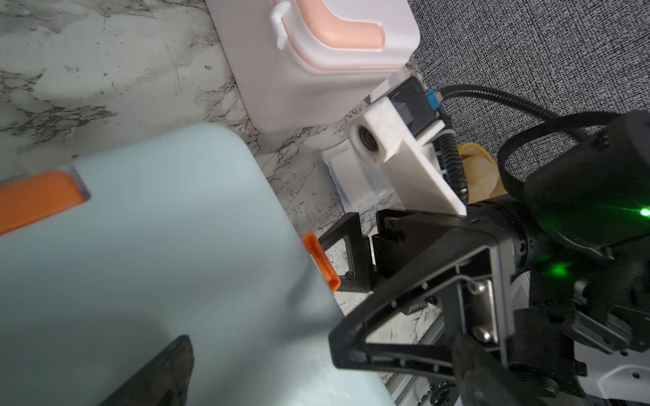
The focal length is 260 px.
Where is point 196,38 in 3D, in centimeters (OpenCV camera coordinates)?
(-14.9, -17.8, 29.2)

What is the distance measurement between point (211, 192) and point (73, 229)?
0.179 feet

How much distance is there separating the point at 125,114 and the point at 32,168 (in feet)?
0.26

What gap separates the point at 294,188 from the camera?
0.32 m

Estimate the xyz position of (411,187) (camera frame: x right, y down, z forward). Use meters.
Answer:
(0.054, -0.009, 0.164)

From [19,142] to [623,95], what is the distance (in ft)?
2.54

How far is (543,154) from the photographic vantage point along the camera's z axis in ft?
1.74

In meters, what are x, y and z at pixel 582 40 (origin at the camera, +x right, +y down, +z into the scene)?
(0.432, -0.256, 0.445)

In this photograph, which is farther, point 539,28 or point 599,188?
point 539,28

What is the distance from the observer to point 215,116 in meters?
0.28

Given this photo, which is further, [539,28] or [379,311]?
[539,28]

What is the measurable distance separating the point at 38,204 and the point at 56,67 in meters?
0.20

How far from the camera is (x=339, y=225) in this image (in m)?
0.21

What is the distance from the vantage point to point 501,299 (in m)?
0.11

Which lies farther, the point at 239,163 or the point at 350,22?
the point at 350,22

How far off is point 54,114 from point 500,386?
12.83 inches

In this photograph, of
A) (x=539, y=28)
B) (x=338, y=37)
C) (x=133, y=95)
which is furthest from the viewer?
(x=539, y=28)

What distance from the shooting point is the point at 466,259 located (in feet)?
0.38

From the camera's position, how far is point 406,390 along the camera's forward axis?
341 mm

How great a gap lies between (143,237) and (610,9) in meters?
0.67

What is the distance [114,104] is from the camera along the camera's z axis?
23.3cm

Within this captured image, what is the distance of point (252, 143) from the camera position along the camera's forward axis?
0.987 ft

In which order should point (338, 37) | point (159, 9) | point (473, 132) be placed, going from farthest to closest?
point (473, 132), point (159, 9), point (338, 37)
